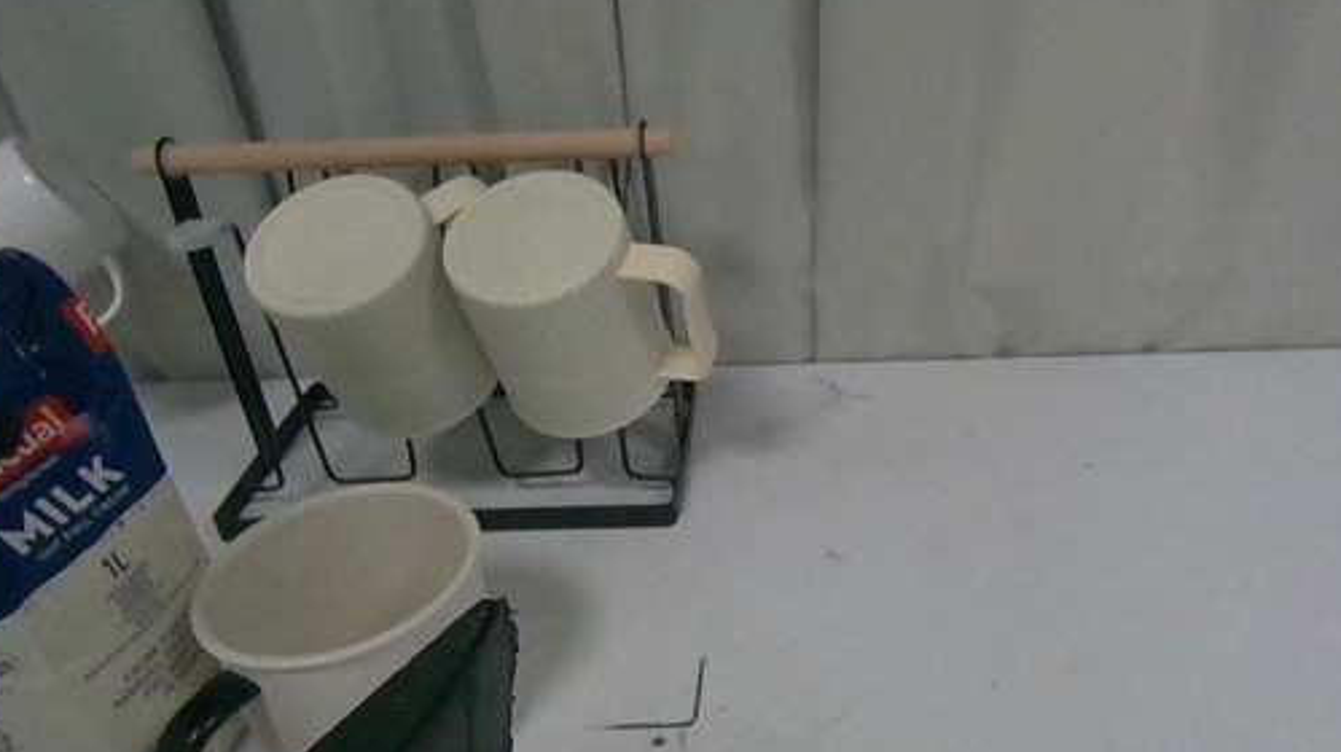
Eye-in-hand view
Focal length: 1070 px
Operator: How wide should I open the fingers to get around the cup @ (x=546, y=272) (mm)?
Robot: ~85 mm
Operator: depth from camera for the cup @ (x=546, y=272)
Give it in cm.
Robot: ~41.9 cm
